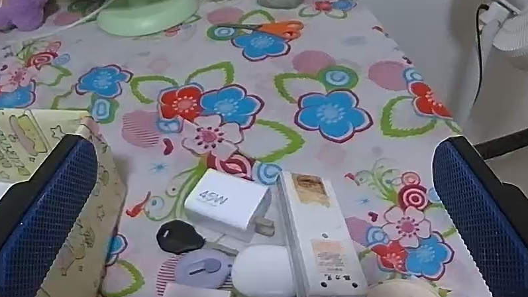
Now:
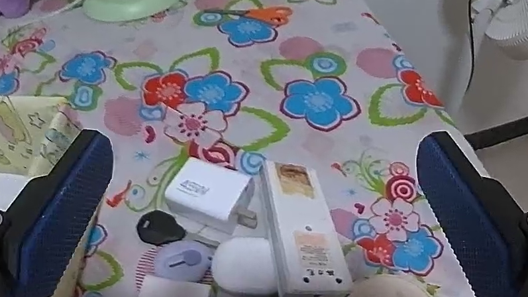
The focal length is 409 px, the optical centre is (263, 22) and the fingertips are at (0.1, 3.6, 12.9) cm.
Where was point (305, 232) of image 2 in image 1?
[322, 239]
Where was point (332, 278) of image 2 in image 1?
[348, 282]
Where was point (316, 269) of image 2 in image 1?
[333, 274]
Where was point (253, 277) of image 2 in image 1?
[272, 283]
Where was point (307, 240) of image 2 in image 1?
[323, 247]
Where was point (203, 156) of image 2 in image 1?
[221, 167]
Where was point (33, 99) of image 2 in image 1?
[51, 112]
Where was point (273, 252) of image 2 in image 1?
[291, 259]
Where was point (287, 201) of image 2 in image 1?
[304, 210]
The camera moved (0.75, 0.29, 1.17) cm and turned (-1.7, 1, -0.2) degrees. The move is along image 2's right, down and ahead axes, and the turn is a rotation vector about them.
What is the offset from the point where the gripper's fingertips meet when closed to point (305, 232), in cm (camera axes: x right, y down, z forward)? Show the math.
In image 1: (322, 239)
Lens distortion: too large to triangulate
Depth by eye ≈ 24.7 cm
Right of the camera ≈ 2.8 cm
Down from the camera ≈ 14.0 cm
From the fingertips = (right, down, depth) − fingertips = (2.8, 14.0, 24.7) − (0.1, 3.6, 12.9) = (2.7, 10.4, 11.8) cm
Would closing now pinch that exact spot? no
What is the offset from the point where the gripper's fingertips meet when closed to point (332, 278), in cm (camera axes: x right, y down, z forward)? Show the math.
In image 1: (348, 282)
Lens distortion: too large to triangulate
Depth by eye ≈ 21.4 cm
Right of the camera ≈ 4.2 cm
Down from the camera ≈ 15.7 cm
From the fingertips = (right, down, depth) − fingertips = (4.2, 15.7, 21.4) − (0.1, 3.6, 12.9) = (4.1, 12.1, 8.5) cm
Would closing now pinch that exact spot? no
